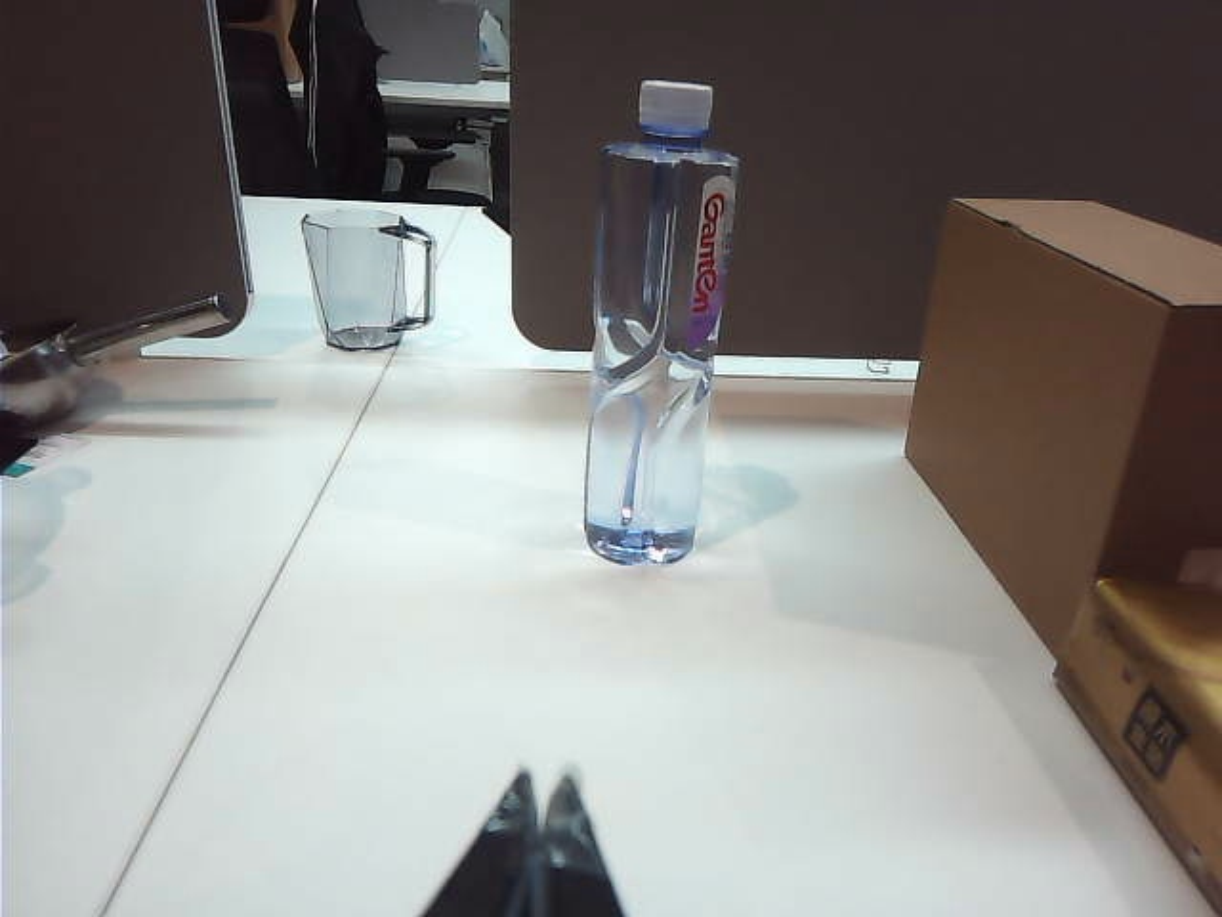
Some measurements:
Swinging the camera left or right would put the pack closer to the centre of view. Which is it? right
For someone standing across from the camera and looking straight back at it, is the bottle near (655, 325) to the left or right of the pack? right
